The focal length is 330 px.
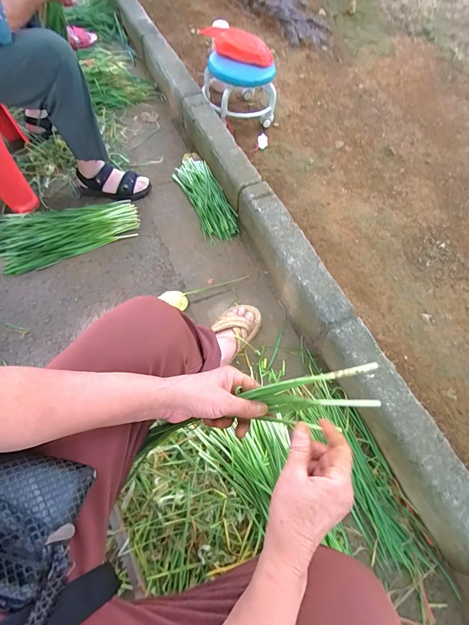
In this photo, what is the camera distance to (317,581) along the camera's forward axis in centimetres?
32.5

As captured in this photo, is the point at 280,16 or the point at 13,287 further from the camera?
the point at 280,16

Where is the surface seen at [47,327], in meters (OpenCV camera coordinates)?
(-0.486, 0.039, 0.846)

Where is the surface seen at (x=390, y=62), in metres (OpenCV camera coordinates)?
(0.781, -1.250, 1.628)

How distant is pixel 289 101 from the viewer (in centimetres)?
139.9

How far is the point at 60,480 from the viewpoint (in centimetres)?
30.7

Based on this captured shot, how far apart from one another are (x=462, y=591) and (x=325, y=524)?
2.011 feet

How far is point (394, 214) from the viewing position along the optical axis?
3.657 ft

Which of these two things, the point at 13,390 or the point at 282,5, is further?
the point at 282,5

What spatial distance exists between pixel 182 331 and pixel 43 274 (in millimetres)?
710

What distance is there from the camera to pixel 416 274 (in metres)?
0.997

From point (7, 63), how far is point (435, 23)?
2.186 m

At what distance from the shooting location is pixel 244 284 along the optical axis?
94.6cm

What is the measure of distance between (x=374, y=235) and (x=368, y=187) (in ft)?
0.728

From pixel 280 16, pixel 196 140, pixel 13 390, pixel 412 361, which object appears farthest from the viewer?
pixel 280 16

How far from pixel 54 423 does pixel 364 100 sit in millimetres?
1696

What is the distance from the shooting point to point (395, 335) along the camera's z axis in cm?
89.0

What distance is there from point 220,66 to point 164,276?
761mm

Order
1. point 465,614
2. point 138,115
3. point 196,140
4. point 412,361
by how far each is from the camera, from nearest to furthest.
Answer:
point 465,614 → point 412,361 → point 196,140 → point 138,115

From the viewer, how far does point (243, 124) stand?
125.6cm

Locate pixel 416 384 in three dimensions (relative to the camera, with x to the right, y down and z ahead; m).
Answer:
(0.459, 0.183, 0.824)

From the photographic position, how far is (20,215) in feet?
3.376

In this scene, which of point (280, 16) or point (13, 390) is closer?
point (13, 390)
